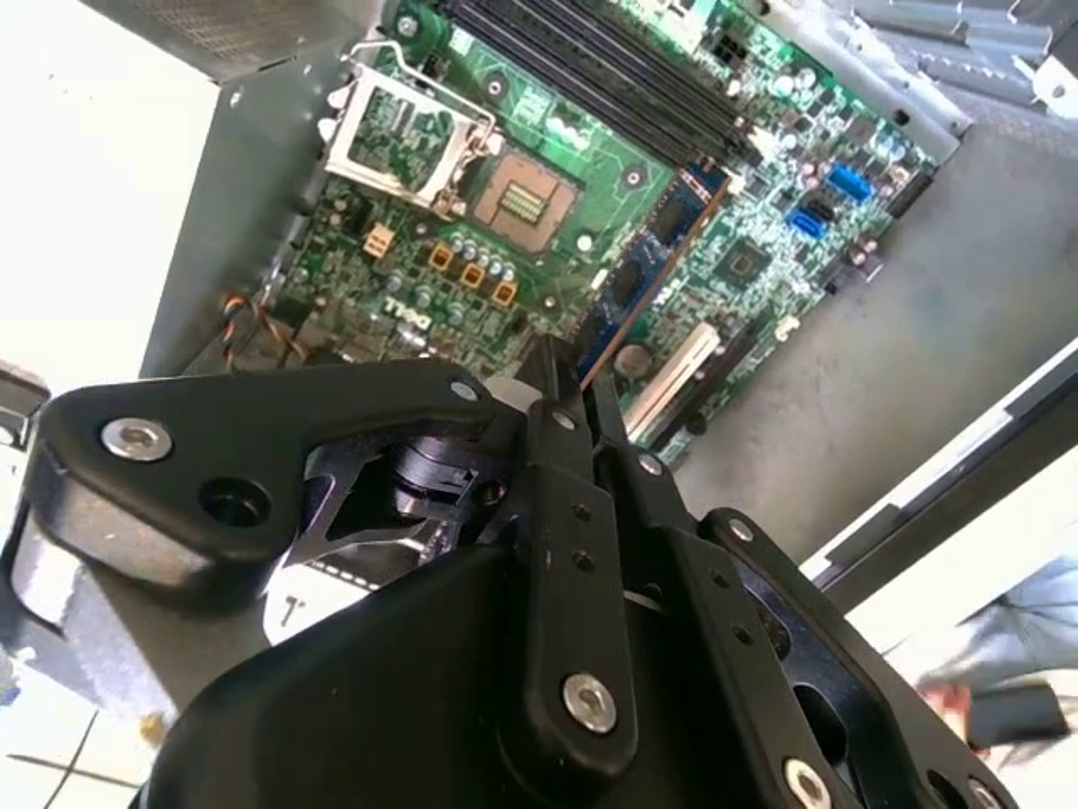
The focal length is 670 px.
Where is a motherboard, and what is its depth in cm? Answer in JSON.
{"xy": [637, 181], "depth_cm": 31.6}
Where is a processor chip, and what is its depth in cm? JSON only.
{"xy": [526, 201], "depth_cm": 32.2}
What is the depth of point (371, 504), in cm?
10.9
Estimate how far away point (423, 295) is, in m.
0.34
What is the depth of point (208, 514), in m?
0.07
